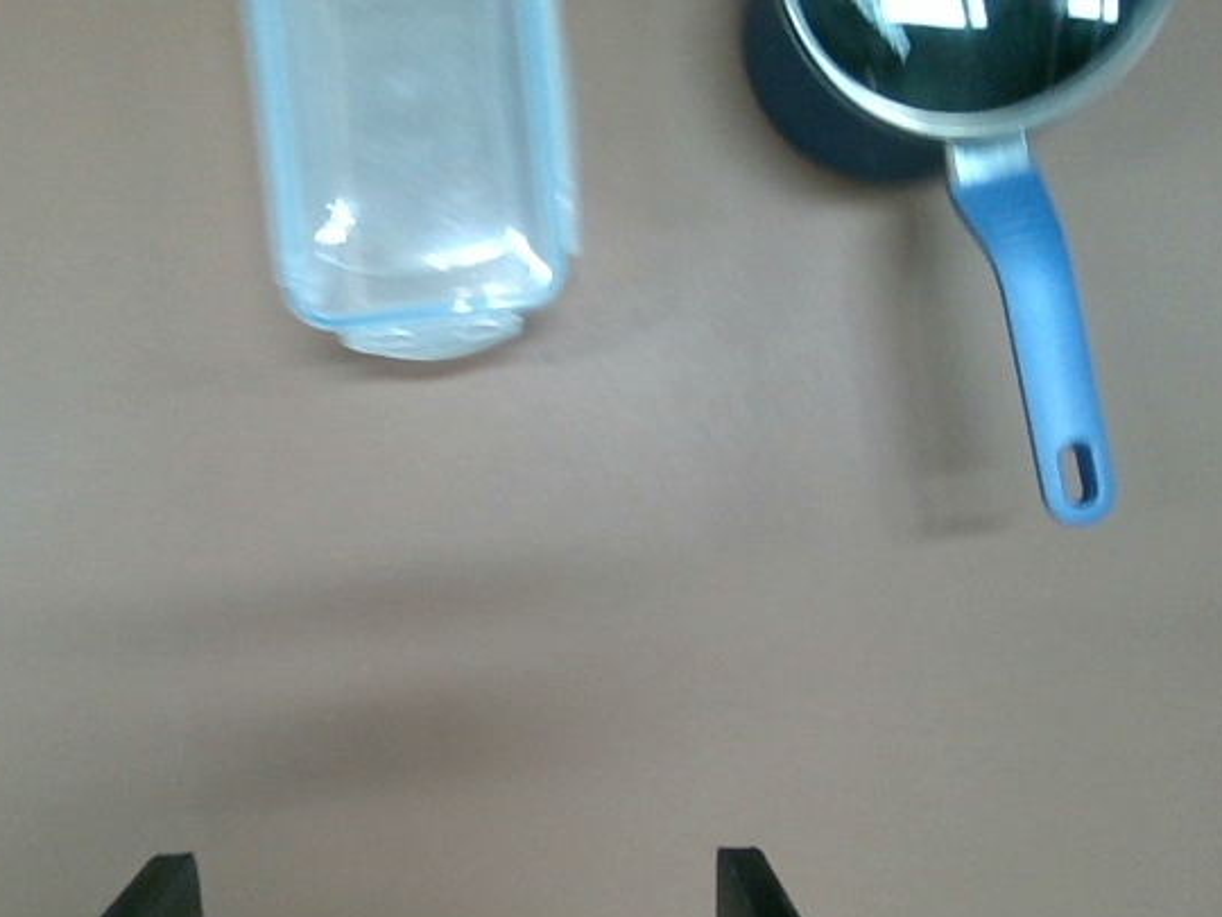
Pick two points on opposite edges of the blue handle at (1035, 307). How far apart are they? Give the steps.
Physical span ≈ 17.3 cm
Opposite edges: (986, 145), (1099, 518)
Span in pixels = √((1099 - 986)² + (518 - 145)²) = 390 px
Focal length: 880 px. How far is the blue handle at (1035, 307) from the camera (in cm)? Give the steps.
Distance from the camera = focal length · physical span / span in pixels = 880 · 17.3 / 390 = 39.0 cm
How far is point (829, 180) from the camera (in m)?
0.466
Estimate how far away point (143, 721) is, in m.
0.504
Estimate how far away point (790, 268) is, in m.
0.471
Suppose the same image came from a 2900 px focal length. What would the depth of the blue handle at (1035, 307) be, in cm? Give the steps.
Distance from the camera = focal length · physical span / span in pixels = 2900 · 17.3 / 390 = 128.6 cm
